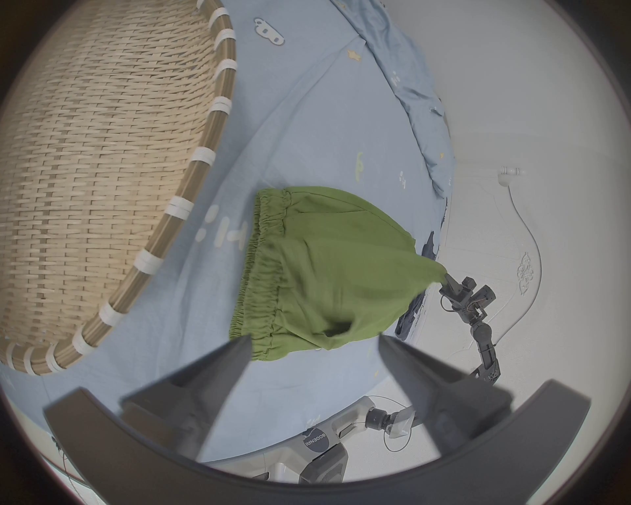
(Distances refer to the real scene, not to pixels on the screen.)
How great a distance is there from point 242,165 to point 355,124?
209 millimetres

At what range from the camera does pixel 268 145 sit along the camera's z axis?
0.496 feet

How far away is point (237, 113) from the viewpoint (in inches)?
4.79

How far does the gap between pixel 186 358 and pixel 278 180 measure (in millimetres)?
204

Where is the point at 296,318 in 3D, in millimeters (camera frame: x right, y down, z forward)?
(-21, 73, 183)

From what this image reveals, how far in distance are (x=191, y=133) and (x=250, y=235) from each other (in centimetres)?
9.8

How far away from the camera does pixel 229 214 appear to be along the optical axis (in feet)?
0.459

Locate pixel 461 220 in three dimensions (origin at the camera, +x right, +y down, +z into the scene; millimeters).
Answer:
(922, -209, 865)

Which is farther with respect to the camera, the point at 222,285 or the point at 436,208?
the point at 436,208

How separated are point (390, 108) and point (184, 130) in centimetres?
44.8

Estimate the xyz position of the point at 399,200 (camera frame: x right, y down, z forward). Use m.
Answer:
(0.211, -0.133, 0.392)

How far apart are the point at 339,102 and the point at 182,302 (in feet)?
1.058

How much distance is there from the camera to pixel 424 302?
2.869 ft

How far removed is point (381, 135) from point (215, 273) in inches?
14.87

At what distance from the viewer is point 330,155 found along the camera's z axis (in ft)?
0.692

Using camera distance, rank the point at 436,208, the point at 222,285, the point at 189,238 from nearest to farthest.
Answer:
the point at 189,238 < the point at 222,285 < the point at 436,208

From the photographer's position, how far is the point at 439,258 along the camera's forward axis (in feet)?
2.996

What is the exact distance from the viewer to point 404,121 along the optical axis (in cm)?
37.4

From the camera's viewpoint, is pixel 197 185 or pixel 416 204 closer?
pixel 197 185

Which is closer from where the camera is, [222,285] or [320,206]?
[222,285]

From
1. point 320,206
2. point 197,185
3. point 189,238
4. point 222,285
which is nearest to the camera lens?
point 197,185

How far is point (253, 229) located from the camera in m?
0.153

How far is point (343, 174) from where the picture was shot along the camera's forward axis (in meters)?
0.235
